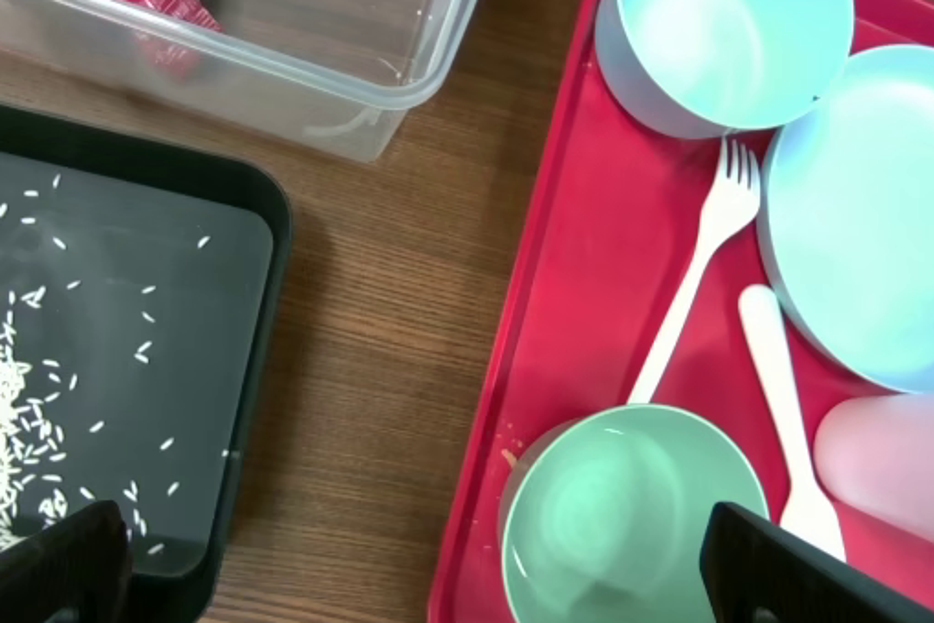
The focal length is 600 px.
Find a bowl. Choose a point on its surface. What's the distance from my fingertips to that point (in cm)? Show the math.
Where the fingertips would meet: at (414, 533), depth ≈ 9.5 cm
Bowl: at (722, 61), depth ≈ 31.1 cm
Ahead = object depth − fingertip depth = 31.1 − 9.5 = 21.6 cm
Right of the fingertips ≈ 16.1 cm
Down from the fingertips ≈ -17.2 cm
Straight-line distance = √(ahead² + right² + down²) = √(21.6² + 16.1² + (-17.2)²) = 32.0 cm
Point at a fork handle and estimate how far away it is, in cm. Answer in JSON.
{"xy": [665, 341], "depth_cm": 29.2}
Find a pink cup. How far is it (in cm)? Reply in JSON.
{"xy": [909, 449], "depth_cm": 25.5}
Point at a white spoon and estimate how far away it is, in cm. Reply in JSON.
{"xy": [808, 515], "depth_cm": 30.0}
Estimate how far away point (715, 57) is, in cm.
31.1
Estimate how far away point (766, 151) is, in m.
0.311
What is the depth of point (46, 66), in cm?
25.9
